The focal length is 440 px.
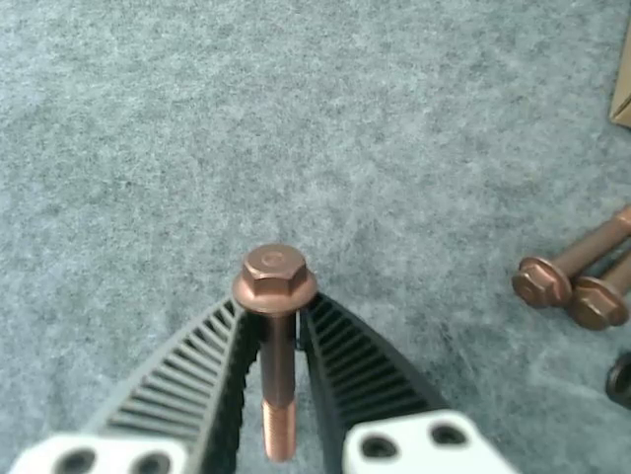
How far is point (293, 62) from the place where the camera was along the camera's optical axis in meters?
0.21

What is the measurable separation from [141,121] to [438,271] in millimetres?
145

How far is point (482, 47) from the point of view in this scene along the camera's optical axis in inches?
8.08

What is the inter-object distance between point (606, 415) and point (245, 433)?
4.56 inches

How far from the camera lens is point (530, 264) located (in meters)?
0.15

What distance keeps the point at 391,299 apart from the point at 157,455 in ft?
0.35

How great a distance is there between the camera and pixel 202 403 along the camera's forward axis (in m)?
0.08

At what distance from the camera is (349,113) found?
0.641 feet

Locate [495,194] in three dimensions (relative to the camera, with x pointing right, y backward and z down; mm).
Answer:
(71, -174, -18)

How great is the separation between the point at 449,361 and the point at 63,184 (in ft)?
0.56

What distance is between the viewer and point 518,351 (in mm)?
150

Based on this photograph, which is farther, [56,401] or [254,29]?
[254,29]

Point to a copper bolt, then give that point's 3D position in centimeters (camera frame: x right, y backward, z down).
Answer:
(274, 279), at (-1.0, -10.6, 1.0)

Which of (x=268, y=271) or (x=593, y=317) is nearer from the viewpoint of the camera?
(x=268, y=271)

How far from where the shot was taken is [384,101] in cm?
19.7

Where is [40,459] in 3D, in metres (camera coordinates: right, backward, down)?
(-0.042, -0.068, 0.034)

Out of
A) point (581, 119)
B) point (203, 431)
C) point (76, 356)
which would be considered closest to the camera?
point (203, 431)

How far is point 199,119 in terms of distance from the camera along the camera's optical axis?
0.656 ft
